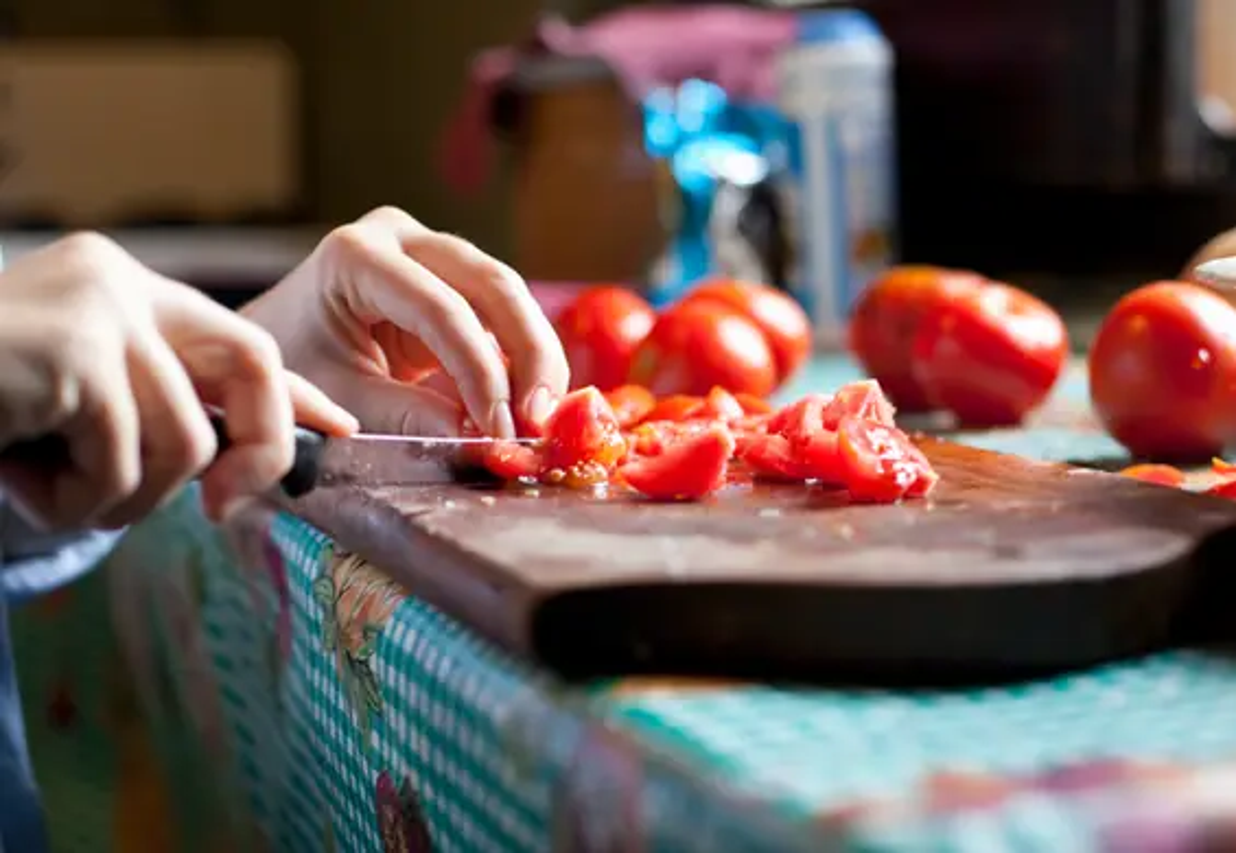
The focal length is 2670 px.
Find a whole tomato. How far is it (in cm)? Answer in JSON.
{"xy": [989, 355], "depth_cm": 102.7}
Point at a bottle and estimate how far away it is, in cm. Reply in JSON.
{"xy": [836, 162], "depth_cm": 142.2}
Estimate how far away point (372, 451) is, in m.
0.785
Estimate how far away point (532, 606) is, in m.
0.657
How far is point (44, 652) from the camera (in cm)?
106.0
